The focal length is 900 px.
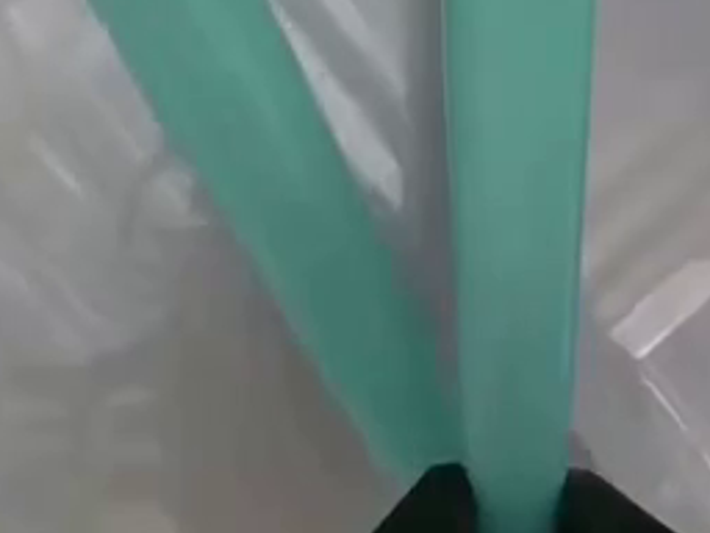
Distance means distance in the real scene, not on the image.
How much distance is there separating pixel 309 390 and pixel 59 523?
0.124ft

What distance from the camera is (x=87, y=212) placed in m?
0.121

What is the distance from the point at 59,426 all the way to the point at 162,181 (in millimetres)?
35

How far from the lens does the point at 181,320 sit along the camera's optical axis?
119 millimetres

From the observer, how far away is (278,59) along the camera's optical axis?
0.112m

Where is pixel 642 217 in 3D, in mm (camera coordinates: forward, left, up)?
(130, -42, 7)

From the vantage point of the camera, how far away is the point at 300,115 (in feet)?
0.366

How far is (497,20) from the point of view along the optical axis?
0.350 feet

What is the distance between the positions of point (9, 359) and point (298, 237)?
0.041 m

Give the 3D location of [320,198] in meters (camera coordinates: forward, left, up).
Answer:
(0.111, 0.004, 0.008)

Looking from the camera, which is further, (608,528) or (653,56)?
(653,56)

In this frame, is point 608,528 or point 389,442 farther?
point 389,442

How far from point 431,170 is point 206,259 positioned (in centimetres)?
3.1

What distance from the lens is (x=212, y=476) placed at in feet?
0.392

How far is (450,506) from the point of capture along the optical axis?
89mm

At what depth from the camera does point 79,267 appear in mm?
120

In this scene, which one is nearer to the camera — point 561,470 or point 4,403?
point 561,470

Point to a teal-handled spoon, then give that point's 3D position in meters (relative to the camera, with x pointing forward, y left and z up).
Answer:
(503, 181), at (0.108, -0.018, 0.010)
